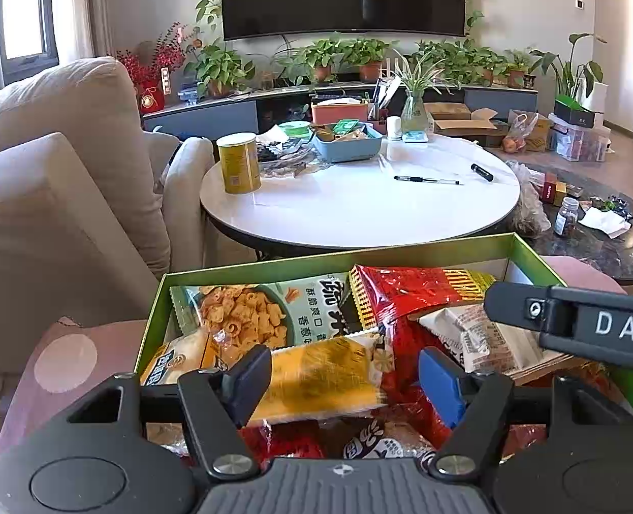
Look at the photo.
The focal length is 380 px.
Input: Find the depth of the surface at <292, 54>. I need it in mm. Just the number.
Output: 2072
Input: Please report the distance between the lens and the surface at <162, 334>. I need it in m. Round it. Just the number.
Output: 0.23
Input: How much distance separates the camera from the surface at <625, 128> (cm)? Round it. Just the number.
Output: 293
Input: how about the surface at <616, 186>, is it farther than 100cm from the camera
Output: yep
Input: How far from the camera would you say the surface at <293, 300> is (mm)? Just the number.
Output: 239
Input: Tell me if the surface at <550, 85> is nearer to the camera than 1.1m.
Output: nope
